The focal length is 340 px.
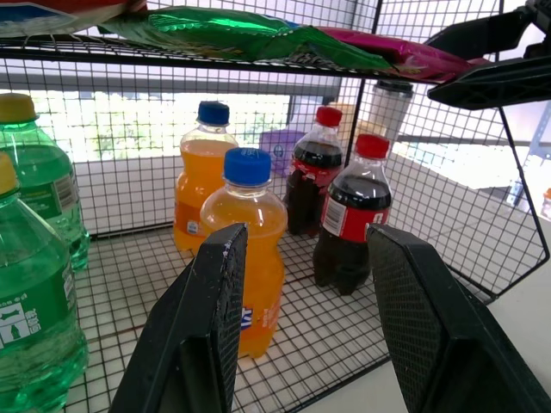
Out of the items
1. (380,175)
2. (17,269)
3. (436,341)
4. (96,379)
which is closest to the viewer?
(436,341)

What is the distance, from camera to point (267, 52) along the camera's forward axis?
170mm

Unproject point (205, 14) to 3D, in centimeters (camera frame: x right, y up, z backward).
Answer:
(-3.1, 8.6, -14.9)

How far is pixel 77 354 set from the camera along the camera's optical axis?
21.2 cm

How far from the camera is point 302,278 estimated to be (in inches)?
13.79

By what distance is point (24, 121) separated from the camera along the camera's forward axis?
0.821ft

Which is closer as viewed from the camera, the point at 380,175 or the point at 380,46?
the point at 380,46

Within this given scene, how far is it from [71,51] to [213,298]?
0.142 meters

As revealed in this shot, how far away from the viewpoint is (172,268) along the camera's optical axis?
336mm

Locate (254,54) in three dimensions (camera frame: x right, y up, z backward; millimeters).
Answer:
(-10, 77, -169)

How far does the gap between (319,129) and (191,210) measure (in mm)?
164

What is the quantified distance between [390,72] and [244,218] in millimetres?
131

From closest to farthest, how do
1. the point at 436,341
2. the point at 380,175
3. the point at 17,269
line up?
the point at 436,341 → the point at 17,269 → the point at 380,175

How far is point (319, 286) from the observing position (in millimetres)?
342

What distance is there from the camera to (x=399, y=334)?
0.078m

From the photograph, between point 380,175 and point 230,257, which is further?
point 380,175

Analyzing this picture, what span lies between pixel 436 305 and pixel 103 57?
0.165m

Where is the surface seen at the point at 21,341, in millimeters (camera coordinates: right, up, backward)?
(-133, -70, -175)

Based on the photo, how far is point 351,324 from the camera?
29.9 cm

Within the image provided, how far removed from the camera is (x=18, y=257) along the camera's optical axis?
167mm

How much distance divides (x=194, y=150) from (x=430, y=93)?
0.644ft

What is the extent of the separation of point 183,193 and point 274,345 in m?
0.159

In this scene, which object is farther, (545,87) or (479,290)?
(479,290)
